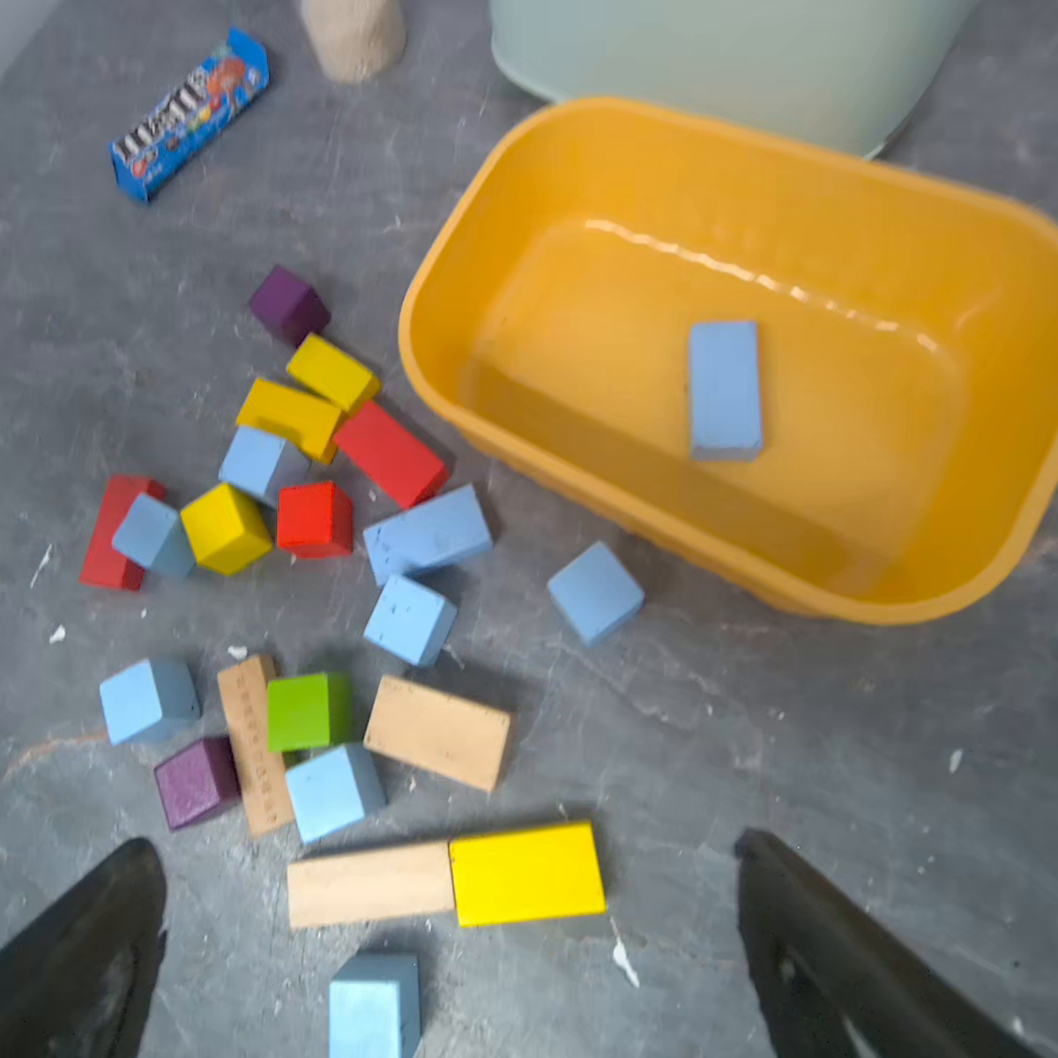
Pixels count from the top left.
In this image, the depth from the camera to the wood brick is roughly 26 cm.
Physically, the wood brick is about 7 cm in length.
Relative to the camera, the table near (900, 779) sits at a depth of 24 cm.
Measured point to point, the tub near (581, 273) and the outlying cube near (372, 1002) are 33 cm apart.
